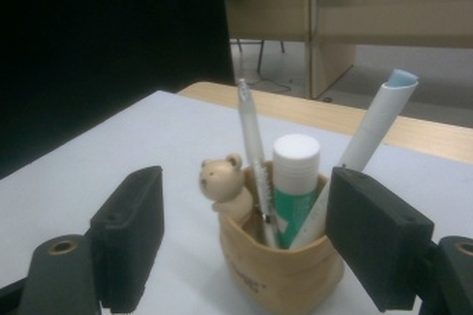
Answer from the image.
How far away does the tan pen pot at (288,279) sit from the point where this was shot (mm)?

~167 millimeters

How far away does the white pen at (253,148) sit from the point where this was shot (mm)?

~196 millimeters

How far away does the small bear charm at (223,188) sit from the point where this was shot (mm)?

~172 millimeters

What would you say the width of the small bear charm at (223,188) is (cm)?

~2.3 centimeters

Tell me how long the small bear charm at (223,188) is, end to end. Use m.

~0.036 meters

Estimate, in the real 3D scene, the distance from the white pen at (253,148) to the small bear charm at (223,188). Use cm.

~3.9 centimeters

